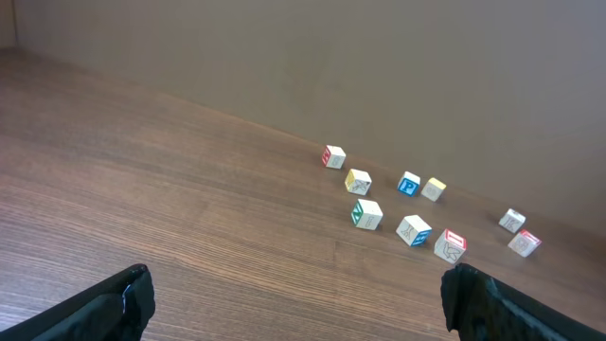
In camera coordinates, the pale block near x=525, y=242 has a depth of 51 centimetres.
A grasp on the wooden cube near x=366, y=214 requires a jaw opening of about 4 centimetres.
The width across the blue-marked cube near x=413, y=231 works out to 4 centimetres.
